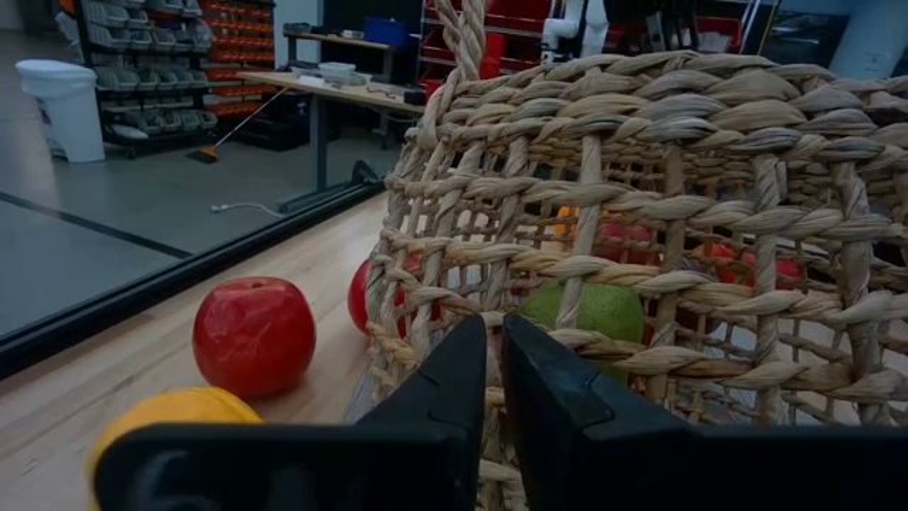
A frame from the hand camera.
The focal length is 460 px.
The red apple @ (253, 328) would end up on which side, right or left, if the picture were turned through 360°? left
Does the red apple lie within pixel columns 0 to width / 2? yes
